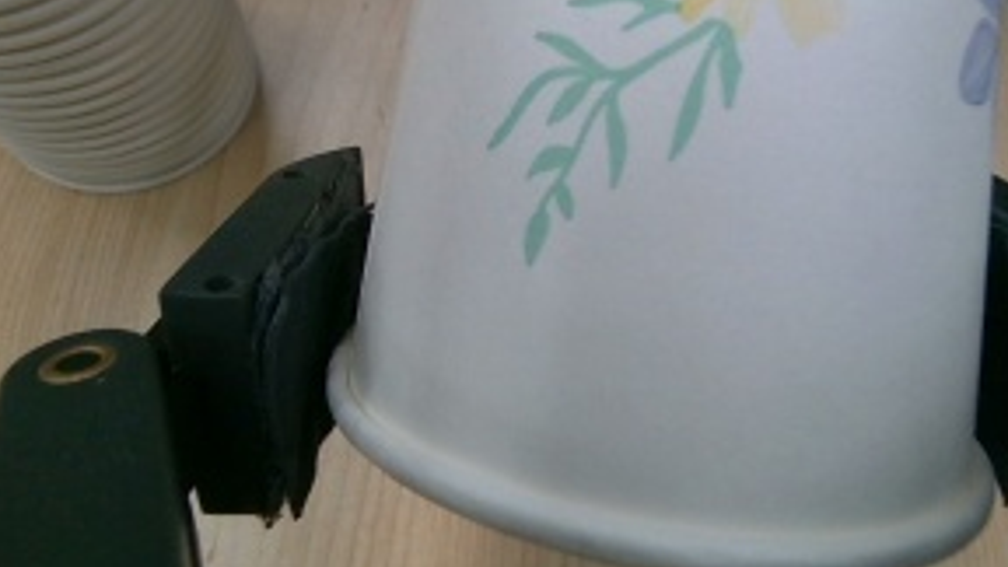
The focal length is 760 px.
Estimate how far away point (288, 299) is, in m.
0.075
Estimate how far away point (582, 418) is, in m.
0.064
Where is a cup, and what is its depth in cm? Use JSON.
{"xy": [680, 173], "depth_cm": 6.3}
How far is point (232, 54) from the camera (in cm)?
20.3
